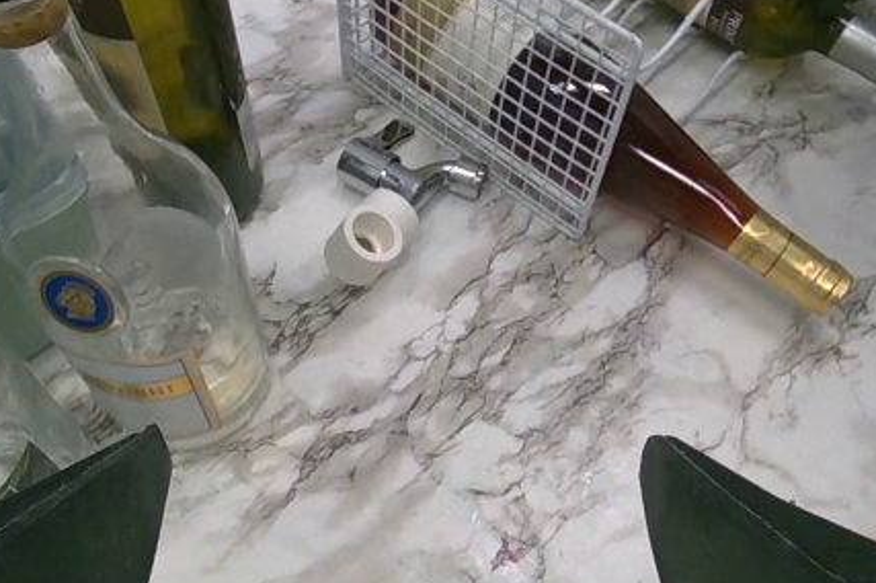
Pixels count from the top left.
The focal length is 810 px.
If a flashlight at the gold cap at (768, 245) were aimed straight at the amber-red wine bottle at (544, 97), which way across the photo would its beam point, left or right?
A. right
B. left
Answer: B
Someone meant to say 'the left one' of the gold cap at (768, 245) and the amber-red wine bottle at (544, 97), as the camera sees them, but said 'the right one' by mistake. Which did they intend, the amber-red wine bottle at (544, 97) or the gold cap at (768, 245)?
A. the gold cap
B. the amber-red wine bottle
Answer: B
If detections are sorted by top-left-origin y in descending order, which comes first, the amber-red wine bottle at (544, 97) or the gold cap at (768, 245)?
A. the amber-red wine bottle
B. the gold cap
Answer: B
